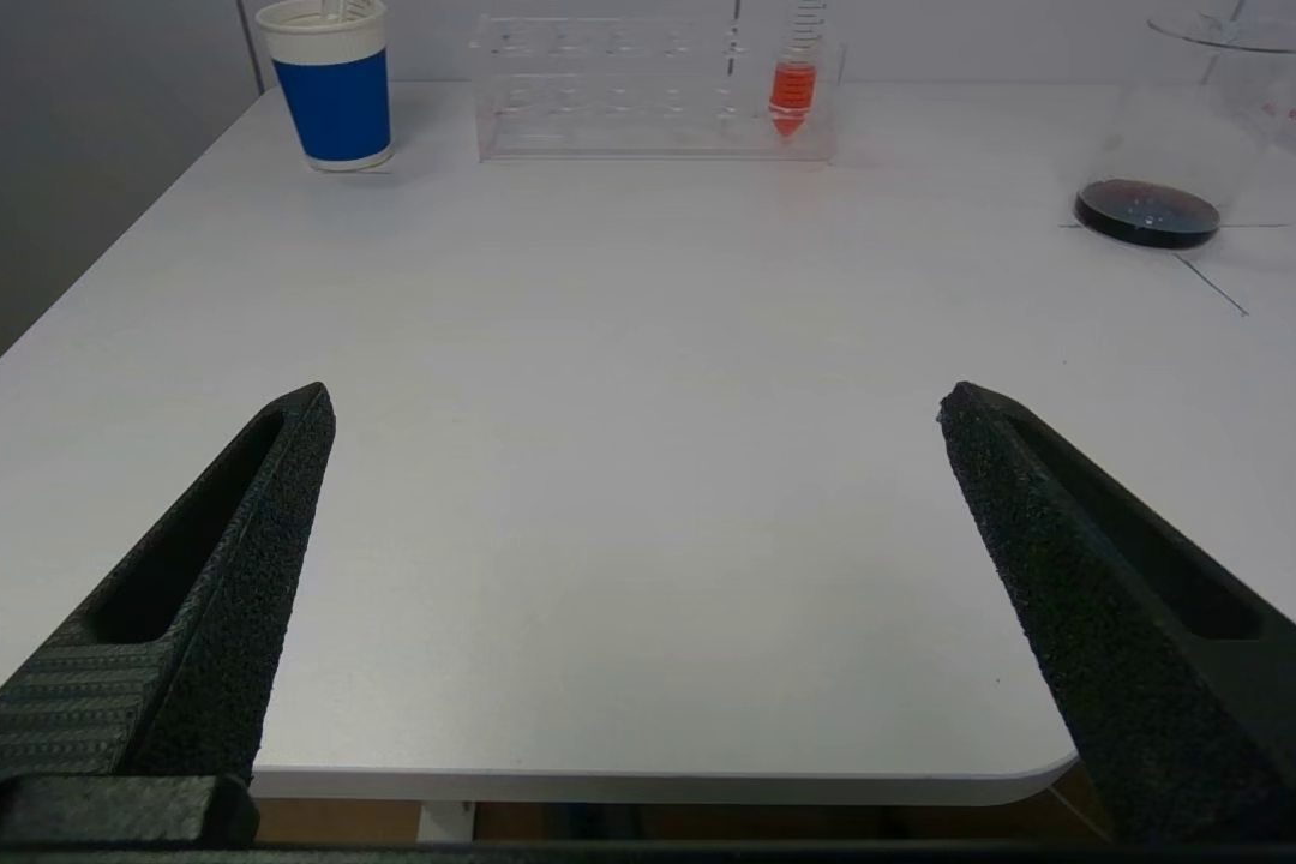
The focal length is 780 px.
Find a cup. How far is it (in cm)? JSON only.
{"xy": [323, 46], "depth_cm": 45.7}
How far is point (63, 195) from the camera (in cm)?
79.4
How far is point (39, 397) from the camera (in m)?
0.34
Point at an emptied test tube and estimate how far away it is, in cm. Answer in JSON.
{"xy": [792, 97], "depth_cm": 50.5}
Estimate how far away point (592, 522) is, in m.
0.28
